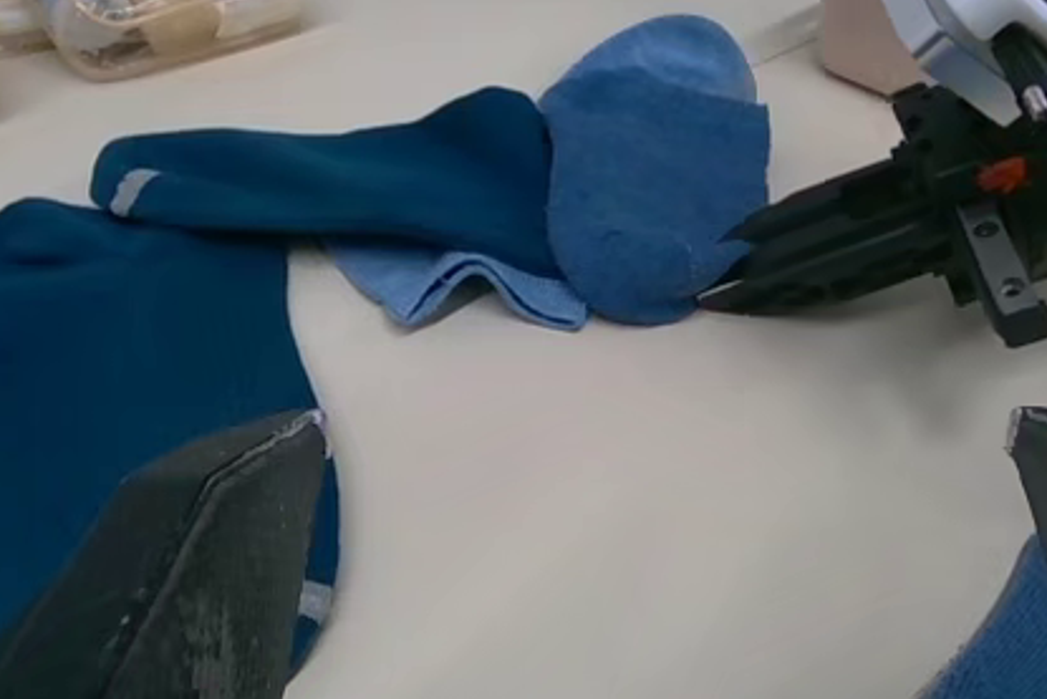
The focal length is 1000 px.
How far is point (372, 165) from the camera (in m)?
0.357
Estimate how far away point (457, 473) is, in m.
0.252
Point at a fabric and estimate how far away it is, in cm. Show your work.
Pixel: (412, 281)
Edge pixels: (355, 284), (574, 292)
Apparent size = sqrt((574 - 355)^2 + (292 - 284)^2) = 219 px
Real size: about 6.8 cm
Distance from the camera = focal length * real size / apparent size = 1000 * 6.8 / 219 = 31.1 cm
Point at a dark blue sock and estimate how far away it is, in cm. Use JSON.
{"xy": [457, 180], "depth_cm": 35.0}
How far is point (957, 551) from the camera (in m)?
0.233
